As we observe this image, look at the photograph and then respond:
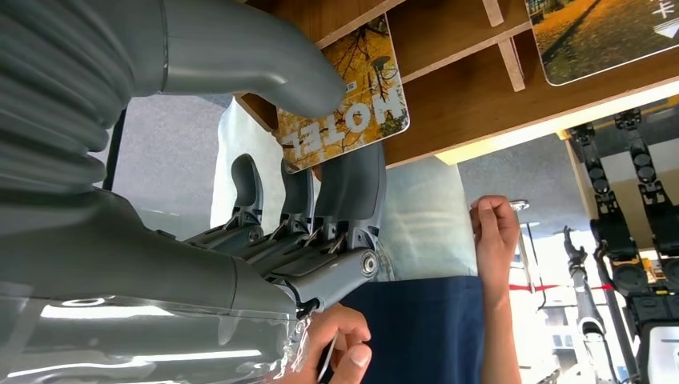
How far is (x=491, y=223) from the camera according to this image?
487mm

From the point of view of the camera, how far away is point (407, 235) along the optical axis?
449mm

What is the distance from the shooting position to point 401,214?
463mm

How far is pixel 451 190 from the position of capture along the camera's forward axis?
1.622 feet

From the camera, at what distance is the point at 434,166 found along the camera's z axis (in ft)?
1.646

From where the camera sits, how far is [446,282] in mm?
401
